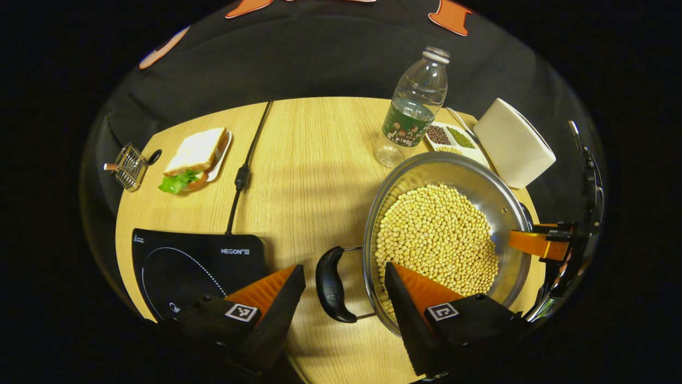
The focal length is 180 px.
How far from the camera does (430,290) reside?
9.2cm

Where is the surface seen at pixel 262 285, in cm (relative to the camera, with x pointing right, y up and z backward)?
(-5.9, -8.0, -10.4)

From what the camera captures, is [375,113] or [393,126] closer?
[393,126]

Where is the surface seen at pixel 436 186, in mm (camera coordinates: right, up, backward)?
(148, 10, -243)

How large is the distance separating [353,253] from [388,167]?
162 mm

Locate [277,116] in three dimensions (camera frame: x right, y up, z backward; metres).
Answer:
(-0.143, 0.194, -0.343)

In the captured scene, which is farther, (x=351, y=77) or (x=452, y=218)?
(x=351, y=77)

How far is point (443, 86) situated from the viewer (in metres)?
0.142

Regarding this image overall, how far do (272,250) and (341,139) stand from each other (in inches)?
9.47

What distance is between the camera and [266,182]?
0.252 meters

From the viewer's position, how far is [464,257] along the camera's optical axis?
19.3cm

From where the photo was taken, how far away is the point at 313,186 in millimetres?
253

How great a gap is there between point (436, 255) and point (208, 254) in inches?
11.36

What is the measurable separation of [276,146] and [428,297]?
0.322 metres

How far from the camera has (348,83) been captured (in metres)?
0.390

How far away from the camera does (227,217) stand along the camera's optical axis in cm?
21.4

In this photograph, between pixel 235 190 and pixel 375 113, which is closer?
pixel 235 190

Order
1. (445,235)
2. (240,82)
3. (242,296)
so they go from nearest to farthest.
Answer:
(242,296), (445,235), (240,82)

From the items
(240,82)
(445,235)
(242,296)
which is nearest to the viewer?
(242,296)

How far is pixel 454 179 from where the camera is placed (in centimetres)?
23.1

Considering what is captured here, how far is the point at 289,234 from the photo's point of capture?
0.213 metres

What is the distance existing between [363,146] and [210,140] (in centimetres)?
29.2
